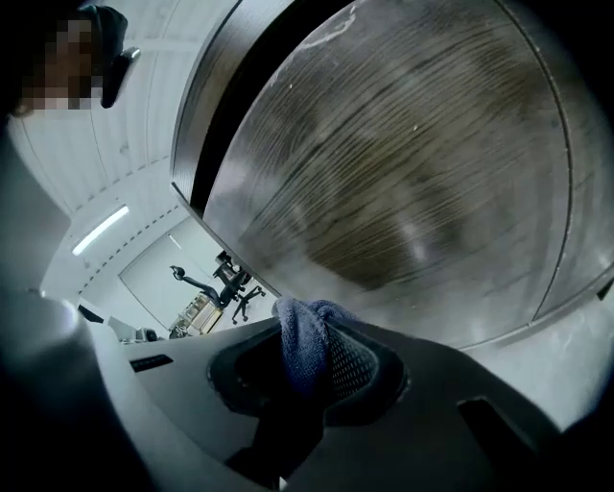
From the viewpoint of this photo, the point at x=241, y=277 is 178.7 cm away.
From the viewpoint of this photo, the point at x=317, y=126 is 7.6 cm away.
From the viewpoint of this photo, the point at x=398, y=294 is 13.1 cm away.
